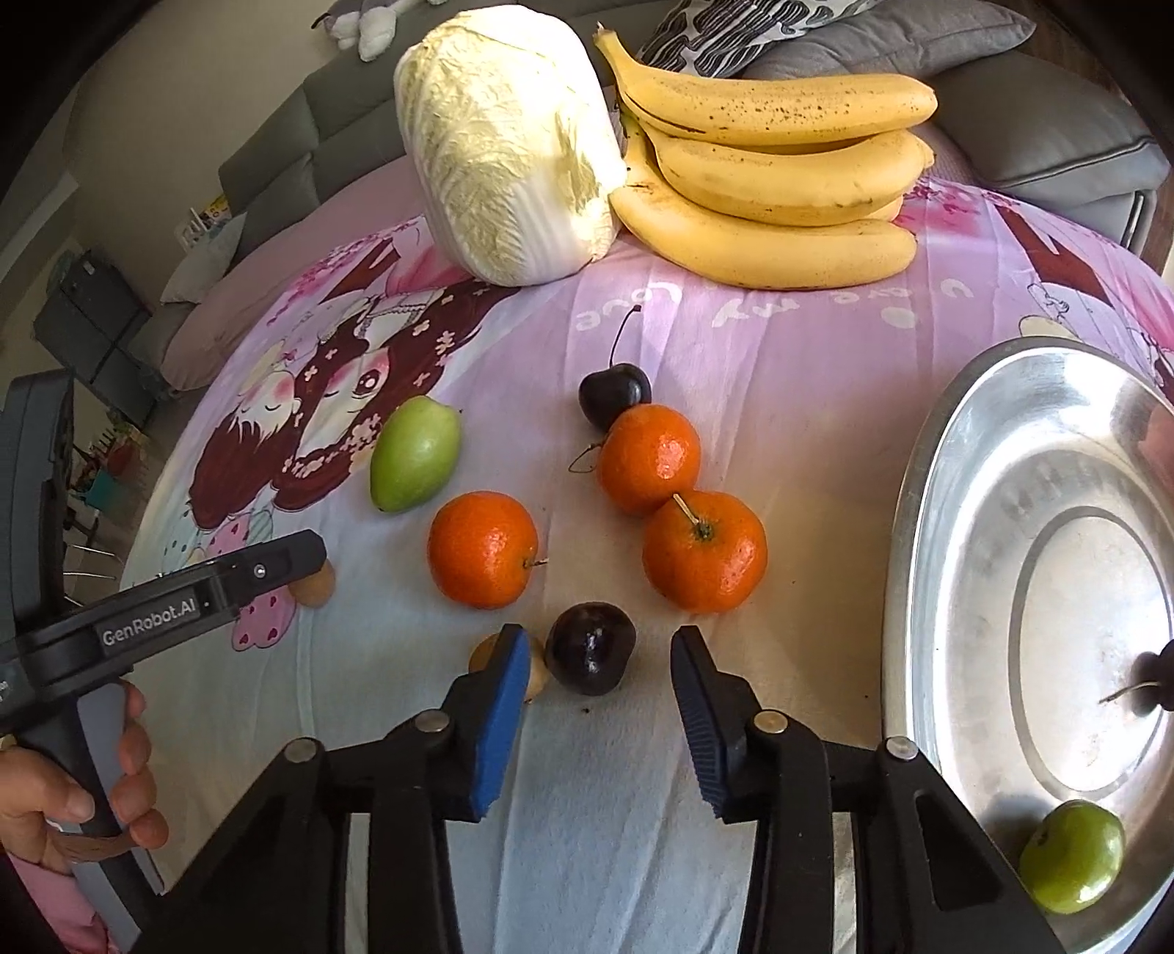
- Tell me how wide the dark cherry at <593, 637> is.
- 2.4 cm
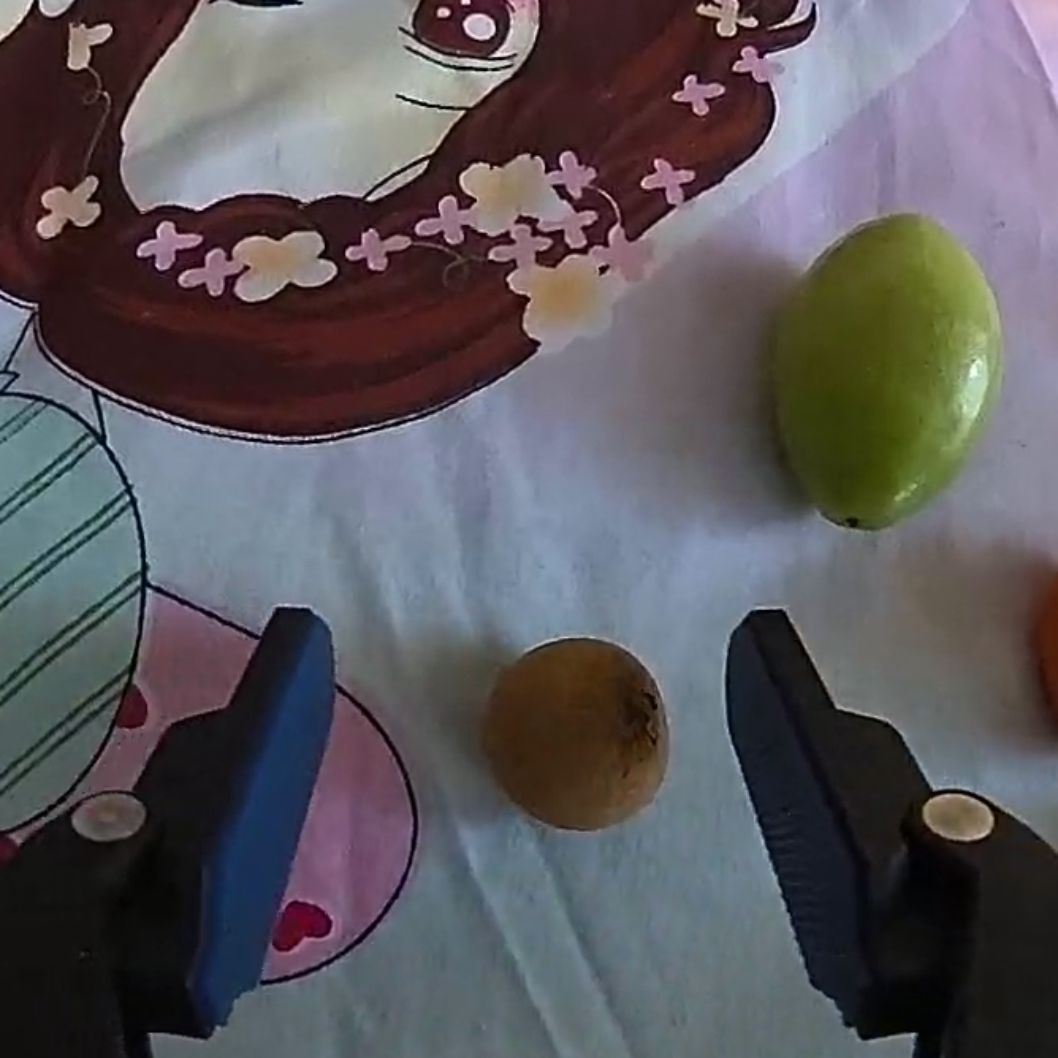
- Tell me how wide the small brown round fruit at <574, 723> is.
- 2.5 cm
